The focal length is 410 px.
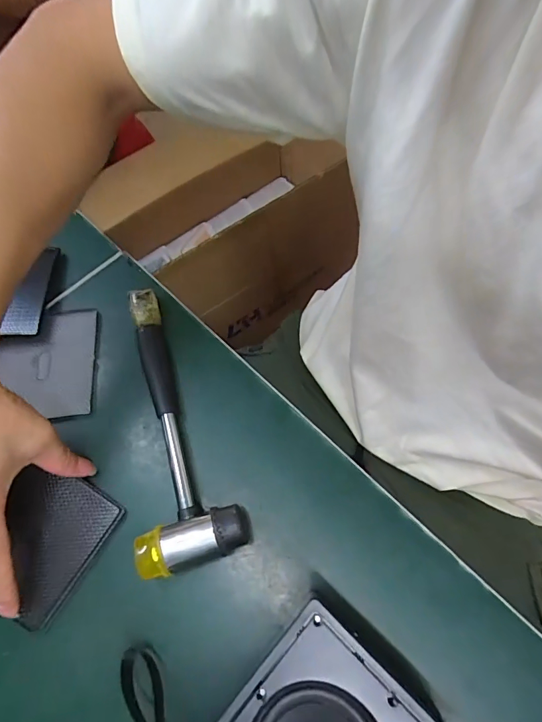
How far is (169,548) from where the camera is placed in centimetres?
29.8

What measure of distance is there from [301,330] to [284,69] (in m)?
0.380

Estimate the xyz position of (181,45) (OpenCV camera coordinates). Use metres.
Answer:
(-0.051, -0.181, 0.236)

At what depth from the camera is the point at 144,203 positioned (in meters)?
0.940

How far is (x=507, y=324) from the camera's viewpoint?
319 mm

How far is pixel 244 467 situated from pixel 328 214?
22.75 inches

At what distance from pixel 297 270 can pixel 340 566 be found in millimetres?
635

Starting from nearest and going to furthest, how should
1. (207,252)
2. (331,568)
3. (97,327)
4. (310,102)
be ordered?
1. (310,102)
2. (331,568)
3. (97,327)
4. (207,252)

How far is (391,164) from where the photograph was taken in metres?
0.252

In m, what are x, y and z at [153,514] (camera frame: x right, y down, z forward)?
(-0.095, 0.124, 0.332)

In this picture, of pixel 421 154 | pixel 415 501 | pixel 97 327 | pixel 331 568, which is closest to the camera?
pixel 421 154

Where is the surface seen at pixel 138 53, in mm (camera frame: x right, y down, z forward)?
(-80, -186, 248)

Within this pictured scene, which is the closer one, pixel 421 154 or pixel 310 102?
pixel 421 154

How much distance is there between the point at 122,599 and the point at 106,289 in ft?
0.927

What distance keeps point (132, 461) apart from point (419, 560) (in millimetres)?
243

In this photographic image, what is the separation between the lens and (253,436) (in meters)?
0.354

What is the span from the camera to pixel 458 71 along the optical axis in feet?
0.688

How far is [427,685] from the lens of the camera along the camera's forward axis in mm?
276

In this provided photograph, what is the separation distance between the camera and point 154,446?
35.5cm

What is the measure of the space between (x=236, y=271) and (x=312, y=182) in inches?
7.66

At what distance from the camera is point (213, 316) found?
2.526 feet

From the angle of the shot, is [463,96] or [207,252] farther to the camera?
[207,252]
